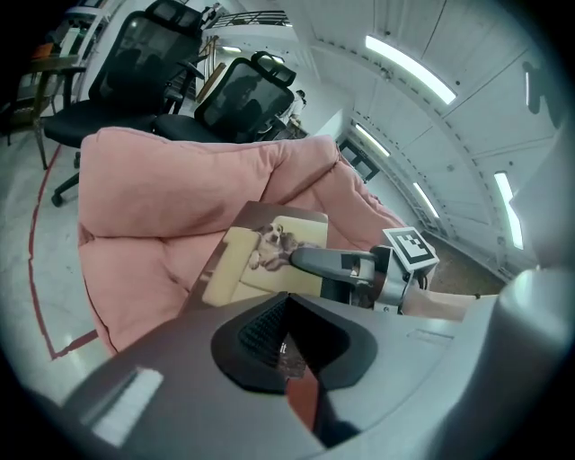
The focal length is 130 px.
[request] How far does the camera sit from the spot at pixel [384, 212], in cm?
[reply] 41.2 centimeters
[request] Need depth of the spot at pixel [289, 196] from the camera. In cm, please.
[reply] 44.1 centimeters
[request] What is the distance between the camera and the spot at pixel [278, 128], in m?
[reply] 0.620 meters
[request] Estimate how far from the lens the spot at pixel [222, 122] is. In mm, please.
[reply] 788 millimeters
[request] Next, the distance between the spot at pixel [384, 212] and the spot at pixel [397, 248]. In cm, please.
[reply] 36.1 centimeters
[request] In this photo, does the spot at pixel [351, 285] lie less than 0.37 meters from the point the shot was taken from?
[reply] yes
